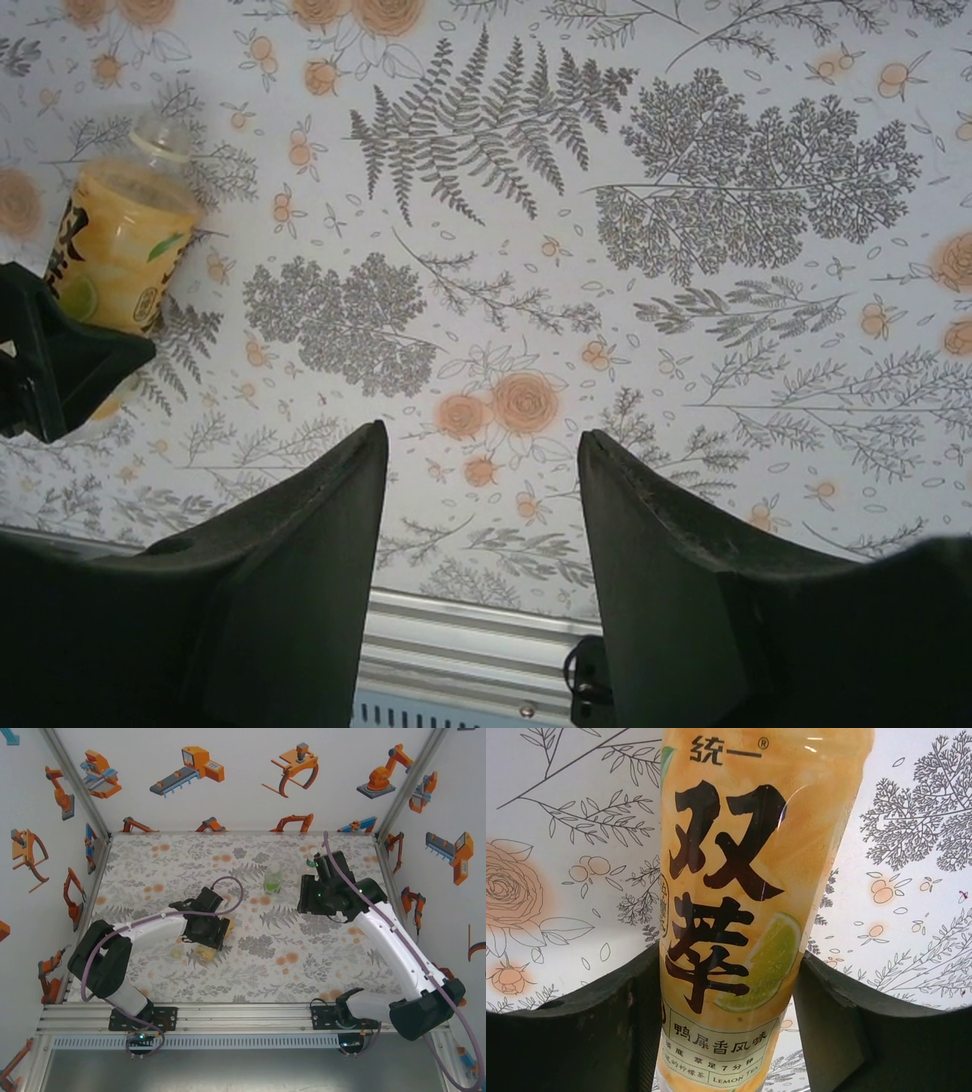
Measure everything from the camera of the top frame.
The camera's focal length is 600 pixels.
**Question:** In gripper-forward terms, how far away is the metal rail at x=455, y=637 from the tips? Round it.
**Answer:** About 4 centimeters along the axis.

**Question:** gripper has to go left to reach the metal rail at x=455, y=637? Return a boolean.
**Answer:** true

